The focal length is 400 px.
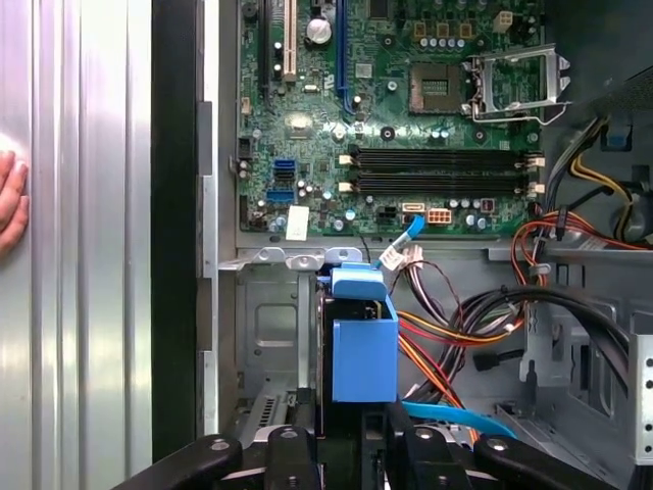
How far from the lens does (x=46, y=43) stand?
13.36 inches

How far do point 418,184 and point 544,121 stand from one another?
0.113m

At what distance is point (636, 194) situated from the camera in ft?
1.102

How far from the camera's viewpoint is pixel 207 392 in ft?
0.576

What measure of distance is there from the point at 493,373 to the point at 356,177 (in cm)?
20.4

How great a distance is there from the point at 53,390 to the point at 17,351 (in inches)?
1.76

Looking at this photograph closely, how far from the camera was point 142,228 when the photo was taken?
342 mm

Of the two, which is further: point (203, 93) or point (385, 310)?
point (203, 93)

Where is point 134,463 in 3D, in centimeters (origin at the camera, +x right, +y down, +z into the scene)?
(-16.7, 18.5, 34.6)

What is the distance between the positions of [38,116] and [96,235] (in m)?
0.112

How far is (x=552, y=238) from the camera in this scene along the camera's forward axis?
0.314m

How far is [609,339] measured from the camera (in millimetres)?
232

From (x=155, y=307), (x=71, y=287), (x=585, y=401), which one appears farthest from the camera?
(x=71, y=287)

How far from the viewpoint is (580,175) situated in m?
0.293

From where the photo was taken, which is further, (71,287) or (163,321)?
(71,287)

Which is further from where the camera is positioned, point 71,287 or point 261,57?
point 71,287

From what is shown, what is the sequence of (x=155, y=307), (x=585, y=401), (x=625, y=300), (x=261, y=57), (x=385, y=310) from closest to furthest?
(x=385, y=310)
(x=155, y=307)
(x=625, y=300)
(x=585, y=401)
(x=261, y=57)

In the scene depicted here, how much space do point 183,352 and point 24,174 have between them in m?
0.276

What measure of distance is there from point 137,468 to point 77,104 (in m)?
0.317

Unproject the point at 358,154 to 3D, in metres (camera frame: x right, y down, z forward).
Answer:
(0.025, -0.075, 0.317)

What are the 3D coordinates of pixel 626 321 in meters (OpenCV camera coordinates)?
(0.174, 0.041, 0.231)

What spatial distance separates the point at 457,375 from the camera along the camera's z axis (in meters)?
0.345

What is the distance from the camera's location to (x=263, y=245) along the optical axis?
1.088 ft
